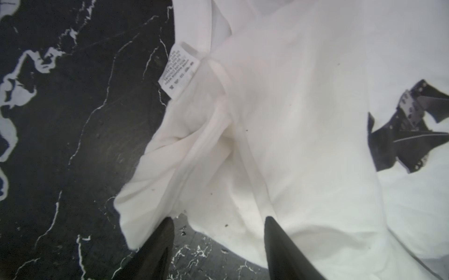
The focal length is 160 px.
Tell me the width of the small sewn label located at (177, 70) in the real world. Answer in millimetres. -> 22 millimetres.
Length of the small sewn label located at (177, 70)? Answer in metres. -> 0.031 metres.
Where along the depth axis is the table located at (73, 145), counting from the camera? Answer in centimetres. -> 12.6 centimetres.
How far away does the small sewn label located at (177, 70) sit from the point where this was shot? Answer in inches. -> 4.5 inches.
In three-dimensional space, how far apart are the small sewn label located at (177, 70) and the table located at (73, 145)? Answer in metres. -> 0.102 metres.
